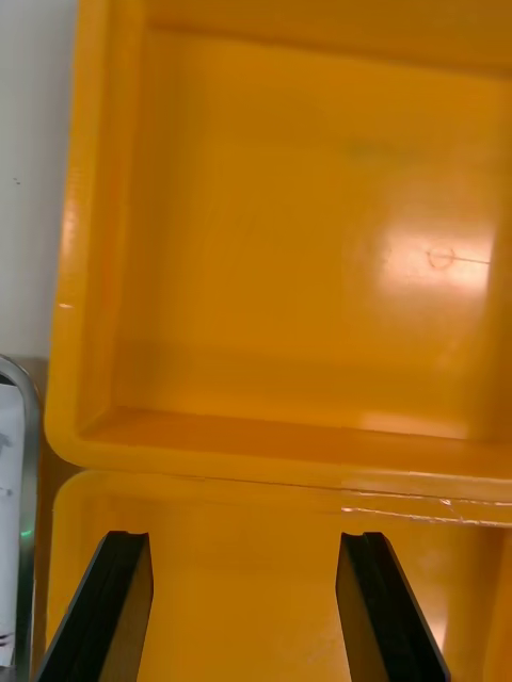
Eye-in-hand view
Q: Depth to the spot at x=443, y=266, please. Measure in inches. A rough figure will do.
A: 12 in.
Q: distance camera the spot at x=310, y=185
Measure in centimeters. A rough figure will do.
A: Somewhere near 30 cm.
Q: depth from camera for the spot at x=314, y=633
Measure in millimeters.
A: About 322 mm.
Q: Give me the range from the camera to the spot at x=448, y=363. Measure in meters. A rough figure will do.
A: Depth: 0.31 m.
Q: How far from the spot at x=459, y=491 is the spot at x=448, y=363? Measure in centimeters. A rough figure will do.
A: Looks like 10 cm.
